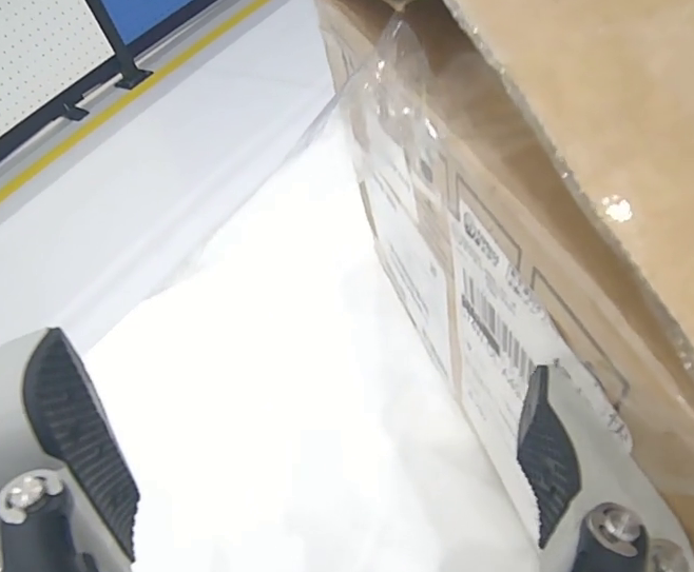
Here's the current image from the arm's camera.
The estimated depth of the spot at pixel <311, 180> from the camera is 0.40 metres.
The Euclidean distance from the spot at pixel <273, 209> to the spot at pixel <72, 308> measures 1.25 metres.
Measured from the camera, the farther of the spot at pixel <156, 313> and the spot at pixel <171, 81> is the spot at pixel <171, 81>.
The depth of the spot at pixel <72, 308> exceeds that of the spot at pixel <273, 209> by 1.01 metres.
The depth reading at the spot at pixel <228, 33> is 2.40 metres.
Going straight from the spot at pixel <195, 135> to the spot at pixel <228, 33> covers 0.81 metres.
